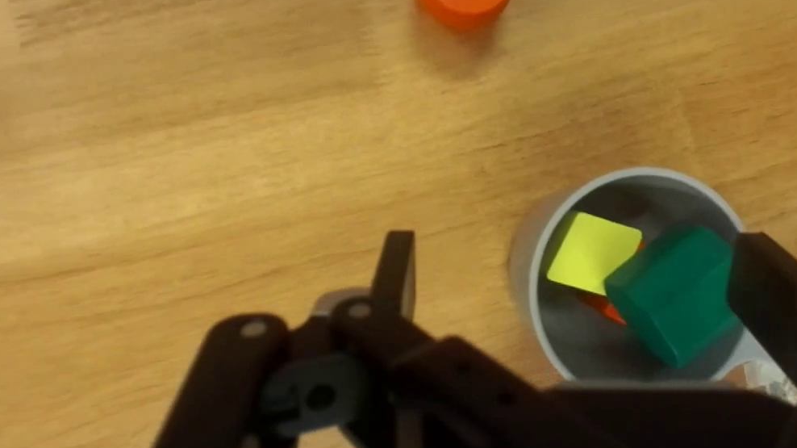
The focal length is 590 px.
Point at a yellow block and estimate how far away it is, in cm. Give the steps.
Position in the image: (597, 247)
Endpoints: (582, 289), (602, 218)
Apparent size = sqrt((602 - 582)^2 + (289 - 218)^2) = 74 px
Physical size: about 2.9 cm
Distance = focal length * physical size / apparent size = 590 * 2.9 / 74 = 23.1 cm
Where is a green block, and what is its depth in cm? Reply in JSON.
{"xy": [669, 285], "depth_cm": 21.3}
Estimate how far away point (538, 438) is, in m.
0.074
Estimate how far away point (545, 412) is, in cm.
8.0
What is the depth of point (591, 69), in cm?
26.7
